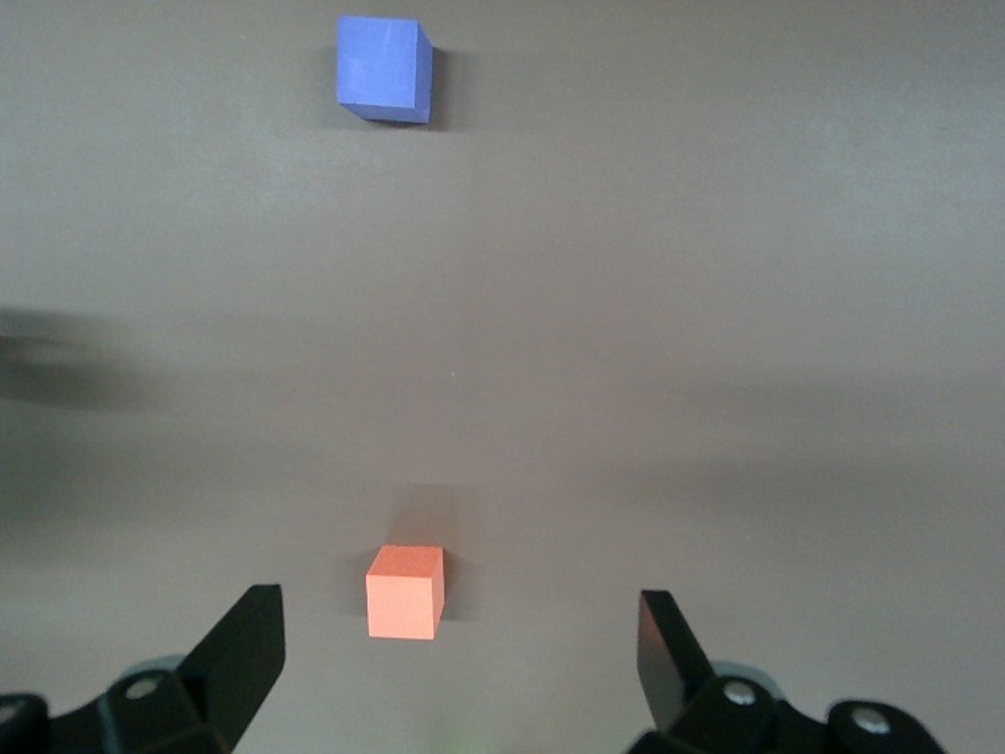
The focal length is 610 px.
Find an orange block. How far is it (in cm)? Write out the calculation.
Position in the image: (405, 574)
Edges: (405, 545), (405, 638)
Size in pixels = 638 - 545 = 93 px
Actual size ≈ 8.5 cm
Depth = focal length * actual size / size in pixels = 610 * 8.5 / 93 = 55.8 cm
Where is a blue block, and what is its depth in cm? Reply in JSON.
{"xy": [385, 54], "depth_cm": 44.5}
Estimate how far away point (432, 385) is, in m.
0.563
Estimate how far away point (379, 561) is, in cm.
57.2
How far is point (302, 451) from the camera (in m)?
0.584
